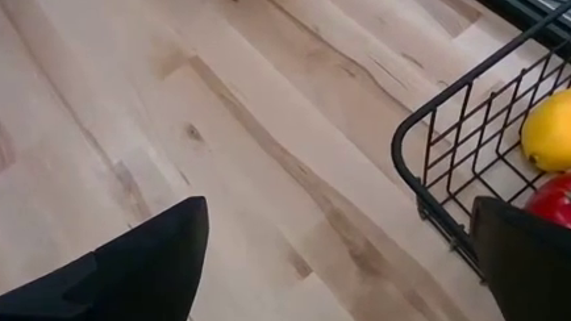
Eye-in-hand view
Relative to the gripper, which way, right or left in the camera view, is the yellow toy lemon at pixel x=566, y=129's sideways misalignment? Right.
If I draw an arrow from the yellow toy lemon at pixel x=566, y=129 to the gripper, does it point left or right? Left.
